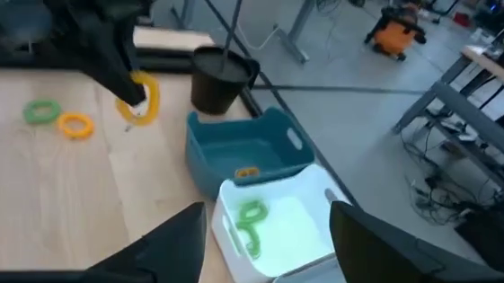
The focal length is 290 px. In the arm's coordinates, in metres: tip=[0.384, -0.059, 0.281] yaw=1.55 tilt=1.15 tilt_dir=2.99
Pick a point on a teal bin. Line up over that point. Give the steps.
Teal bin: at (256, 151)
Spot straight below the gripper: below the picture
Error right in the picture ≈ 0.105 m
Error up in the picture ≈ 0.342 m
Picture right, in the arm's axes = (cos(yaw), sin(yaw)) = (cos(1.55), sin(1.55)) = (0.021, 1.000)
Picture up, in the arm's axes = (-sin(yaw), cos(yaw)) = (-1.000, 0.021)
Move = error right × picture right + error up × picture up = 0.105 × (0.021, 1.000) + 0.342 × (-1.000, 0.021) = (-0.340, 0.112) m
New position = tip + move = (0.384, -0.059) + (-0.340, 0.112) = (0.044, 0.053) m
Length of the move = √((-0.340)² + 0.112²) = 0.358 m
Lined up to begin with (within 0.02 m)? 0.358 ≥ 0.02, so no
